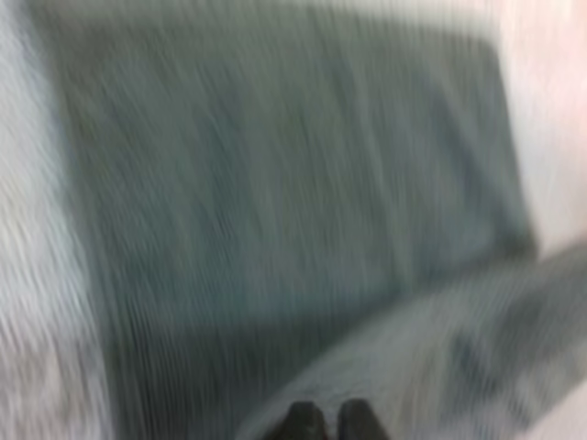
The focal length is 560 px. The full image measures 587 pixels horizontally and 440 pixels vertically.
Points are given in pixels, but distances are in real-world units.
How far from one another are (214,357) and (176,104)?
4.13 inches

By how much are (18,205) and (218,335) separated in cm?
7.6

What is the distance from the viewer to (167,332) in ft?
0.399

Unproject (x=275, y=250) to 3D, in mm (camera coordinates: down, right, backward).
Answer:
(5, -8, -145)

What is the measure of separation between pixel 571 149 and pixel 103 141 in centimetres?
37.8

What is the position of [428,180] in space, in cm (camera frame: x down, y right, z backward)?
(-1.8, 4.4, -19.9)

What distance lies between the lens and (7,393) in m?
0.152

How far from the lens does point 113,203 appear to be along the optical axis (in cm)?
11.6

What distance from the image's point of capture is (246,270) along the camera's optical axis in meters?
0.138

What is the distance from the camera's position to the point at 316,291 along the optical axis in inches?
5.94

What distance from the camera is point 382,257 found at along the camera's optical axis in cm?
17.1

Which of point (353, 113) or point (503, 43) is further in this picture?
point (503, 43)

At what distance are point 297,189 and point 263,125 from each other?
7.2cm

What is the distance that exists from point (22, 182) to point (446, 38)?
25.0 cm

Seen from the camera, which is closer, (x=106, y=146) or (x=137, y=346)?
(x=137, y=346)

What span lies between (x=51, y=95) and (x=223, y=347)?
99 mm

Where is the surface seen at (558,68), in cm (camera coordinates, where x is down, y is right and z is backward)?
(-12.3, 19.2, -42.7)

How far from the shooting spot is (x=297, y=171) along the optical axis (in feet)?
0.500

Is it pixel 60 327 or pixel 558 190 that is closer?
pixel 60 327

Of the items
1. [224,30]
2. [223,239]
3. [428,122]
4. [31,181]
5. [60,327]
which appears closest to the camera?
[60,327]

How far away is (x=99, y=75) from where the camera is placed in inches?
7.13

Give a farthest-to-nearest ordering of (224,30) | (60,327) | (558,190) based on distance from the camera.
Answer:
1. (558,190)
2. (224,30)
3. (60,327)

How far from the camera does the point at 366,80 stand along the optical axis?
0.273 m
